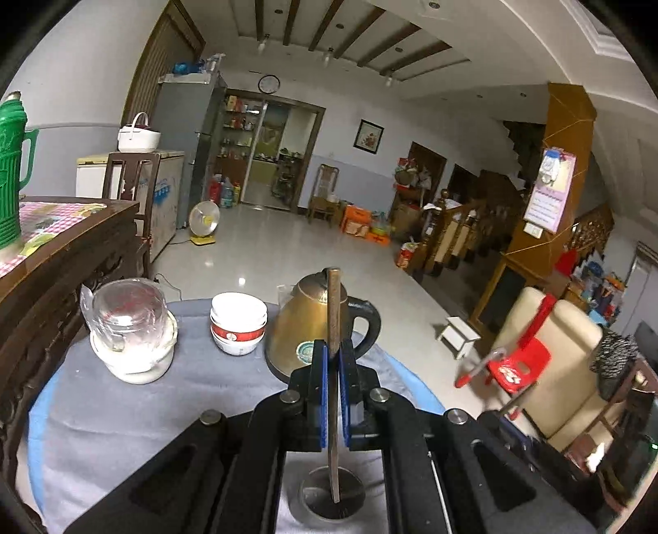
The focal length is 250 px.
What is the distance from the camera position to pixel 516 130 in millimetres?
2899

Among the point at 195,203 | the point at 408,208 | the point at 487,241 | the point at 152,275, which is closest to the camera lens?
the point at 152,275

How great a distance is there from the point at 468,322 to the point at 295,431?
2478mm

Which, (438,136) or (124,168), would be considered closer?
(124,168)

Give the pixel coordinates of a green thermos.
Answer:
(10, 173)

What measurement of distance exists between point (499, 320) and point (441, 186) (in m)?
3.900

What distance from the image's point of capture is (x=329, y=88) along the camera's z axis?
136.37 inches

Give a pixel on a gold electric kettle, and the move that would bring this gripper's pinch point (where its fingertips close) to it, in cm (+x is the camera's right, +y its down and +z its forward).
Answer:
(309, 325), offset (-3.3, 4.0, 30.3)

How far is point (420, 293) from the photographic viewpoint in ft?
9.171

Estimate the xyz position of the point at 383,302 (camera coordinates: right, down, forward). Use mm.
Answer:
(516, 195, 2312)

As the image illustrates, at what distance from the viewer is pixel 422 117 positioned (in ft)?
12.972

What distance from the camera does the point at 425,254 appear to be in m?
3.135

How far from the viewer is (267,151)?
413.7 centimetres

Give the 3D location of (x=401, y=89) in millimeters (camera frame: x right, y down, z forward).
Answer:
(1247, -3257, 3209)

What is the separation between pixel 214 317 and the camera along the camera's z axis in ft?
1.462

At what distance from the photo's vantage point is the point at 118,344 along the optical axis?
27.8 centimetres

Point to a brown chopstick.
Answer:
(333, 312)

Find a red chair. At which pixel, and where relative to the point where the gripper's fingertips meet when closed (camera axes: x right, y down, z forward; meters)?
(518, 362), offset (1.292, 0.508, 1.156)

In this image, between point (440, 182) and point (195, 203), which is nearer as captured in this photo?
point (195, 203)

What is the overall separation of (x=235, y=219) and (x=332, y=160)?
2081mm

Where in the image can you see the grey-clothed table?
(123, 411)

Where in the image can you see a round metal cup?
(328, 502)

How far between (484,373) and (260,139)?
15.715 feet
